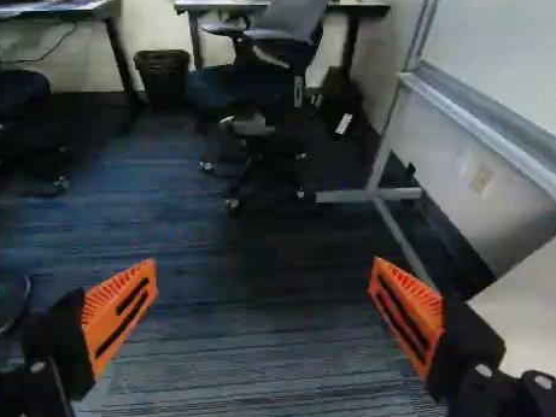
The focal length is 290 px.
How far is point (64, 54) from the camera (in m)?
2.122
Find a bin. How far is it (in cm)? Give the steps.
Position in the image: (163, 80)
Opposite edges: (162, 50), (162, 111)
Size in the image = 111 - 50 = 61 px
True size ≈ 42.6 cm
Distance = focal length * true size / size in the image = 290 * 42.6 / 61 = 202.5 cm
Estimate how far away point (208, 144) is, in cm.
189.1
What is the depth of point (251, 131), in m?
1.324
